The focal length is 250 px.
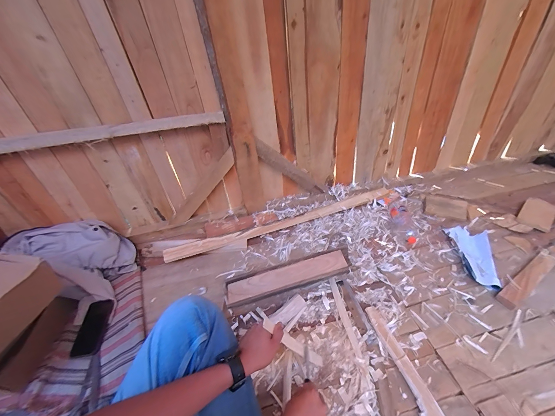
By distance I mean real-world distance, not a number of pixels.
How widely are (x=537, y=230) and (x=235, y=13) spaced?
1269mm

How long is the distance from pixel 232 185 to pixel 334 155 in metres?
0.453

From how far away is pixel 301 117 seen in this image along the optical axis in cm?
92.7

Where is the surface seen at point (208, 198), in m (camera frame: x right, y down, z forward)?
(-0.284, -0.040, 1.014)

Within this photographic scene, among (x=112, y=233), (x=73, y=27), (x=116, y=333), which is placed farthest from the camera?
(x=112, y=233)

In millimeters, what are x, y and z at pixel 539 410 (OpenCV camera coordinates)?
(578, 446, 542)

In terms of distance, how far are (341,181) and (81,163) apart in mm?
1006

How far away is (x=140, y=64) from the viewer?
0.729 meters

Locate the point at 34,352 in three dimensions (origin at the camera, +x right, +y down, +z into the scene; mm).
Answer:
(-645, 383, 653)

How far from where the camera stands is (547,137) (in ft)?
4.301

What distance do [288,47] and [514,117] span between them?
1.169 metres

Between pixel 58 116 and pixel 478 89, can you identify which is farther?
pixel 478 89

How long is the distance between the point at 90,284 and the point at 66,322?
12.8 cm

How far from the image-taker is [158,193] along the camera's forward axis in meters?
0.954

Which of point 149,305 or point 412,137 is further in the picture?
point 412,137

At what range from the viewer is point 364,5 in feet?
2.533

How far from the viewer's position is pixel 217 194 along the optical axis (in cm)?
101.6

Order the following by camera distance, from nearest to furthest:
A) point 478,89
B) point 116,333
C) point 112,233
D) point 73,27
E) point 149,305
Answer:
point 73,27
point 116,333
point 149,305
point 112,233
point 478,89

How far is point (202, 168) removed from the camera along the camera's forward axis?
937mm

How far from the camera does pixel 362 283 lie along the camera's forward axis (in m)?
0.800

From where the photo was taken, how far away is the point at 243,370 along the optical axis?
445mm

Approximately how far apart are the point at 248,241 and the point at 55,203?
706 millimetres

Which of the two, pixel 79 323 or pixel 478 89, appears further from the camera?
pixel 478 89
